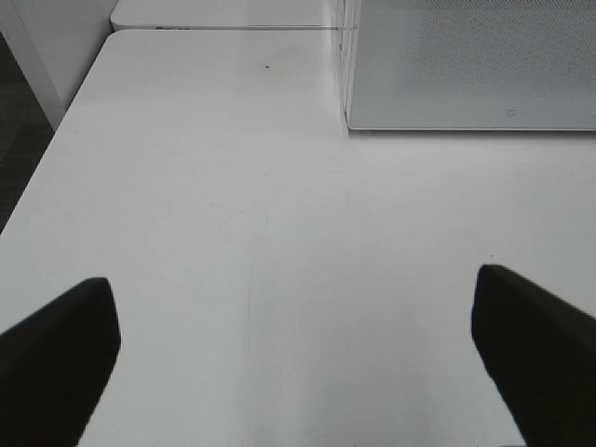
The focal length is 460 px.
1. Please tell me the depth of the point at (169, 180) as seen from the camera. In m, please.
0.508 metres
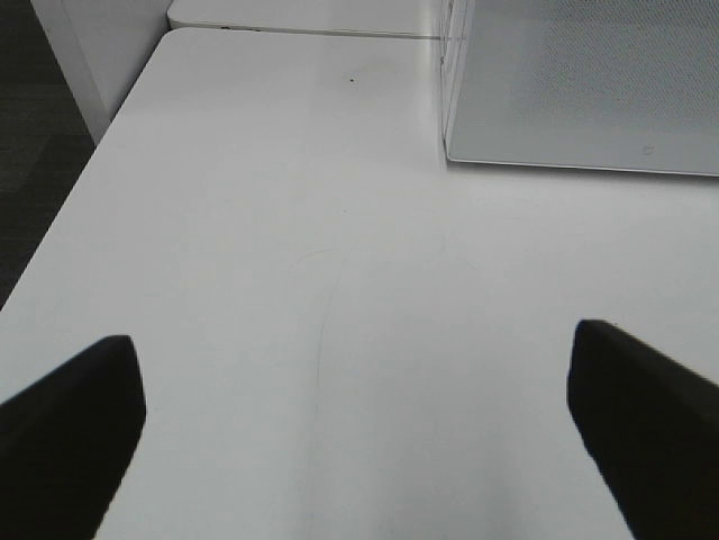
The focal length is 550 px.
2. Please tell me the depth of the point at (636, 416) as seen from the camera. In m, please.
0.098 metres
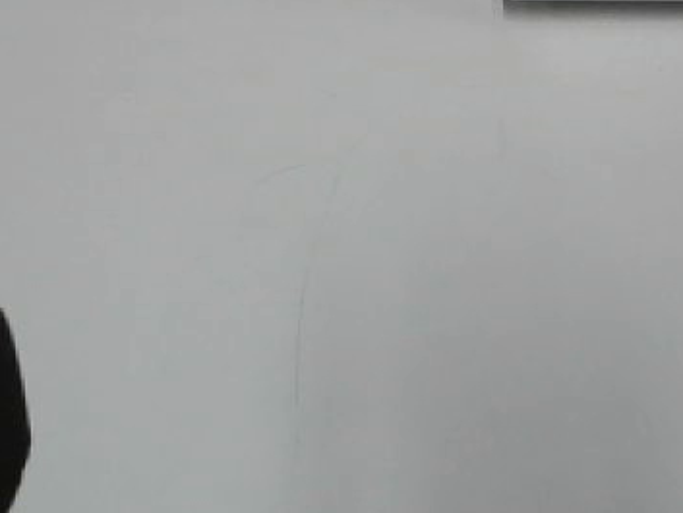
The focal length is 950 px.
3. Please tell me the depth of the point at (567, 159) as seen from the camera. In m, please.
0.461 metres
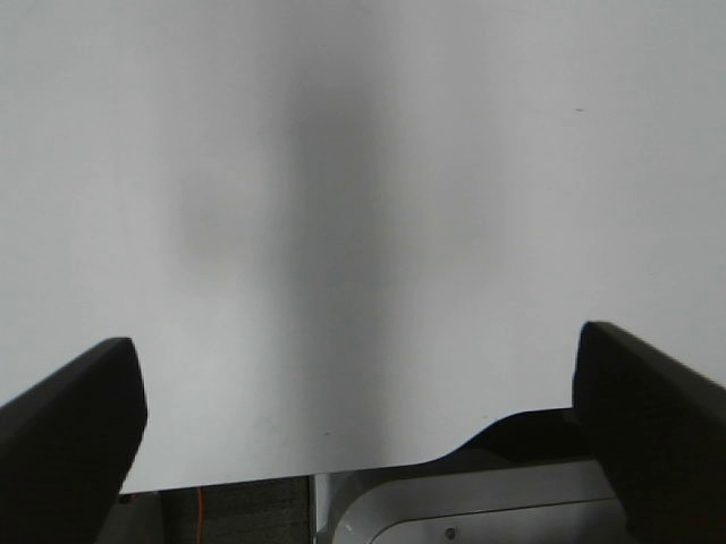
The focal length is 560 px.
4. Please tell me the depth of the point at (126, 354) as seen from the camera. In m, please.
0.113 metres
